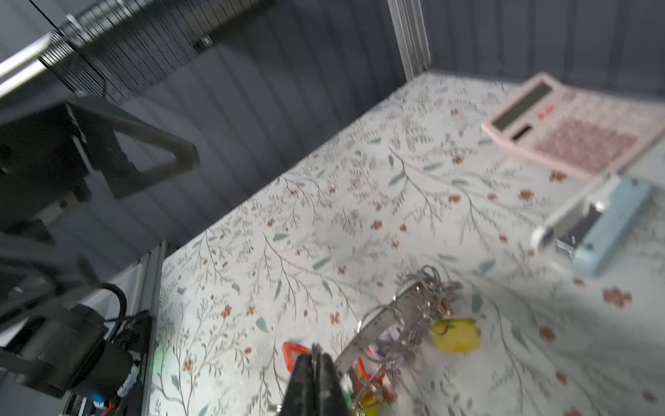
Of the point at (449, 302) and the point at (302, 32), the one in front from the camera's view is the point at (449, 302).
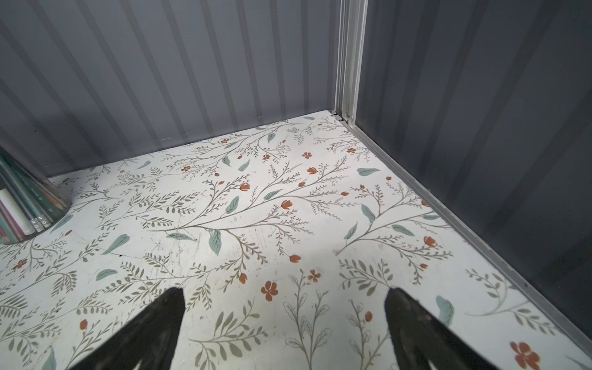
Of the point at (78, 262) and the point at (406, 129), the one in front from the camera's view is the point at (78, 262).
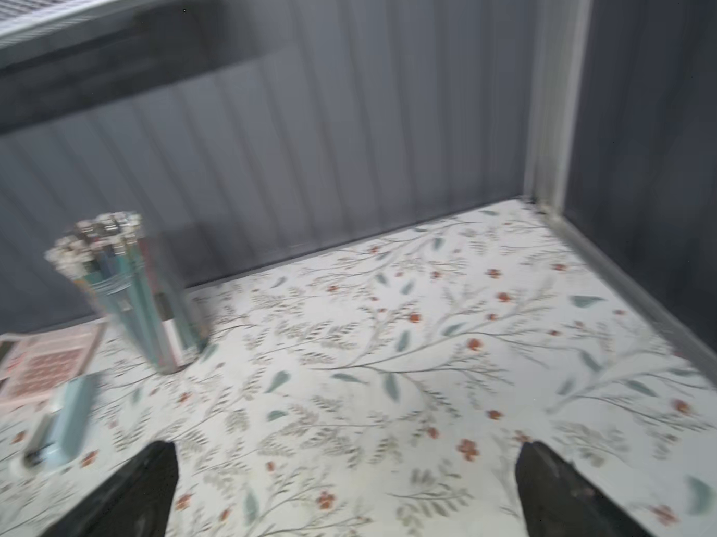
Of the point at (531, 203) and the point at (626, 136), the one in front from the camera's view is the point at (626, 136).
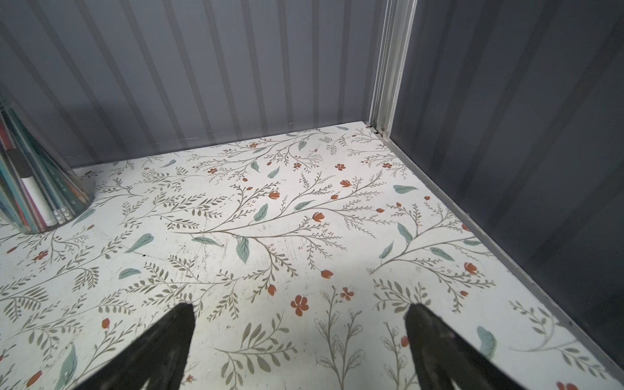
Of the point at (437, 174) and the point at (458, 77), the one in front from the camera's view is the point at (458, 77).
